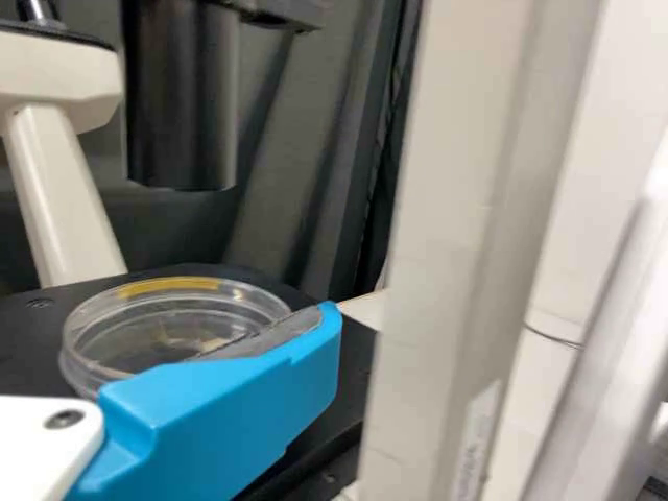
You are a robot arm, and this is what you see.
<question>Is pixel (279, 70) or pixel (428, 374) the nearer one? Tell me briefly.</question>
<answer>Going with pixel (428, 374).</answer>
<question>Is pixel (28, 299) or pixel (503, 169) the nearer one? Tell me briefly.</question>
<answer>Going with pixel (503, 169).</answer>
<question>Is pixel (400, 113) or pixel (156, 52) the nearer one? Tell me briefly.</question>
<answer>Going with pixel (156, 52).</answer>
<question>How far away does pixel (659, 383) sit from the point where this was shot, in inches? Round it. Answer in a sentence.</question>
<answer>The camera is 4 in from pixel (659, 383).</answer>
